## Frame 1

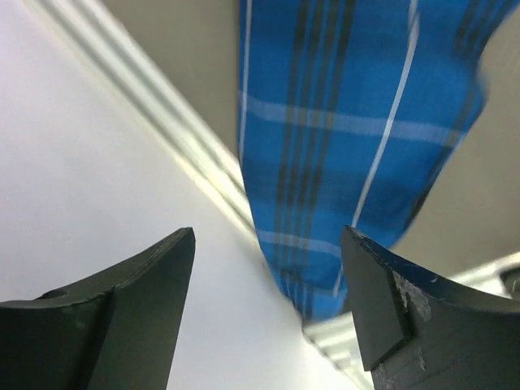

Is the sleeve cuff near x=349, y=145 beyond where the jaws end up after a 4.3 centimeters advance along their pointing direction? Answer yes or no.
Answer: Yes
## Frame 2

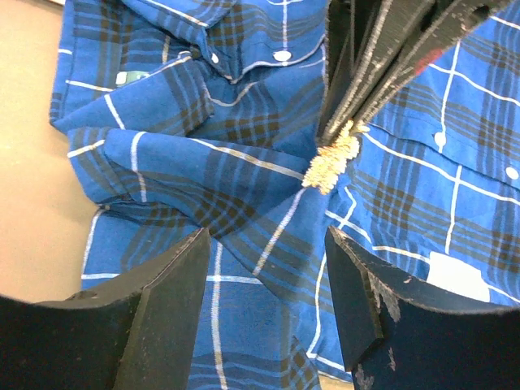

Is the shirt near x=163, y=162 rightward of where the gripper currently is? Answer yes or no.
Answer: No
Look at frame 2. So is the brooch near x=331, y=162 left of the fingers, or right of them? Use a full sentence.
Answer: To center on the brooch near x=331, y=162, the arm must translate right.
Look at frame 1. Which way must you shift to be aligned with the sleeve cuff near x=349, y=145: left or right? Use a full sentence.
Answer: Measured against the claw, the sleeve cuff near x=349, y=145 lies right.
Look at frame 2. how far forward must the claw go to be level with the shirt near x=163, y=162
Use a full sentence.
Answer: The shirt near x=163, y=162 lies ahead of the gripper tips, along the gripper axis, by 6.5 centimeters.
